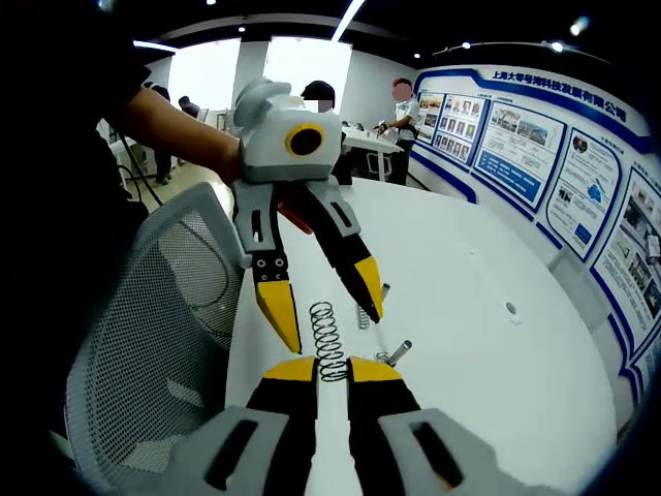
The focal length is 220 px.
Along the viewing direction, how far away is the surface at (278, 172)?
[A] 29 centimetres
[B] 8 centimetres
[C] 15 centimetres
[D] 4 centimetres
C
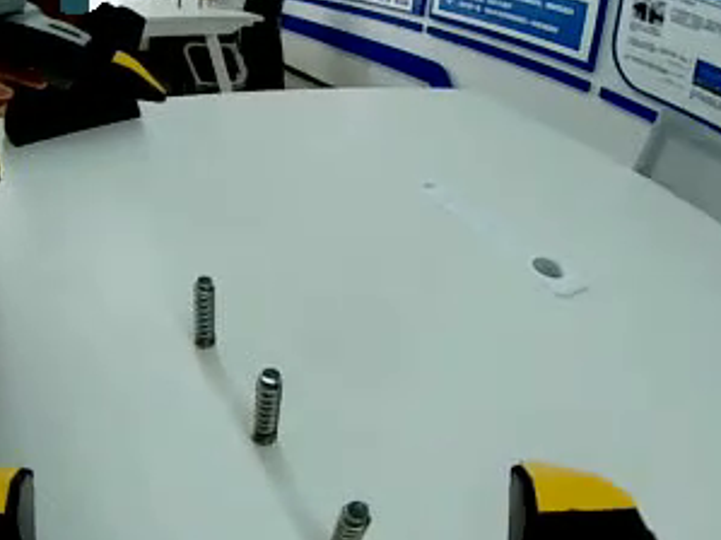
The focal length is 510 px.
Along the viewing direction, how far away is the surface at (707, 235)?
[A] 48 centimetres
[B] 29 centimetres
[C] 77 centimetres
[D] 125 centimetres
C
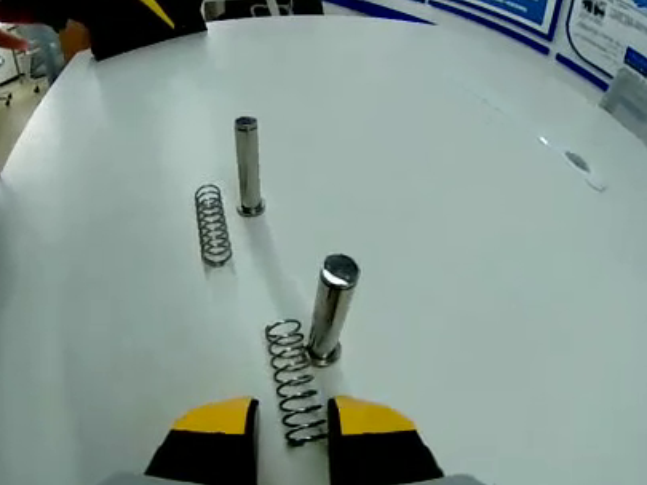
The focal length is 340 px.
Along the viewing direction, how far away is the surface at (333, 152)?
[A] 25 centimetres
[B] 73 centimetres
[C] 125 centimetres
[D] 42 centimetres
A
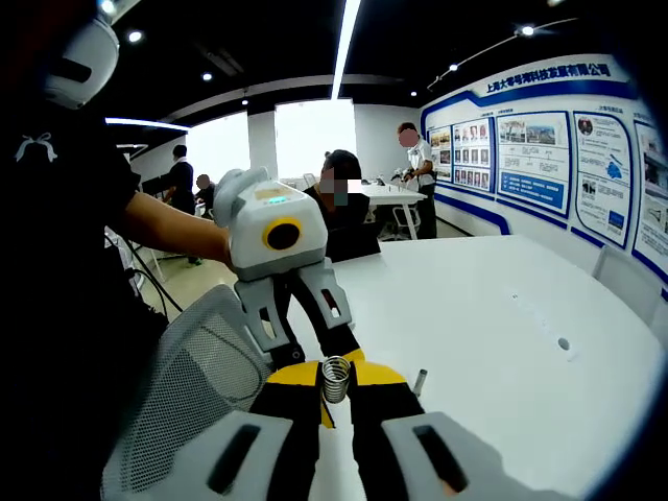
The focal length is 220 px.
Along the viewing direction, how far away is the surface at (321, 76)?
[A] 1260 centimetres
[B] 2633 centimetres
[C] 603 centimetres
[D] 288 centimetres
D
